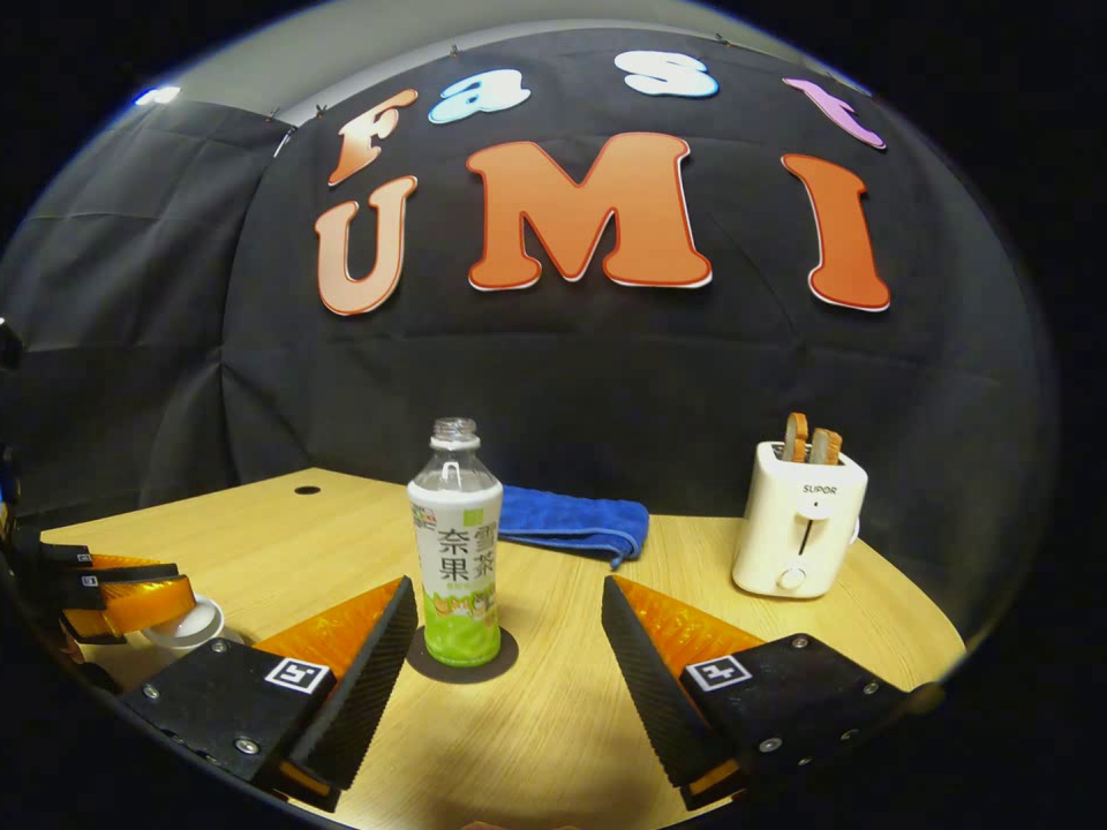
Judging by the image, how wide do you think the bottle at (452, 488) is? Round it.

2 inches

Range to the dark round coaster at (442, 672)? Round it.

9 inches

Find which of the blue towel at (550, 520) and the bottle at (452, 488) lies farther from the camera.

The blue towel

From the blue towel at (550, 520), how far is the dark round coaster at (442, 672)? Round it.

11 inches

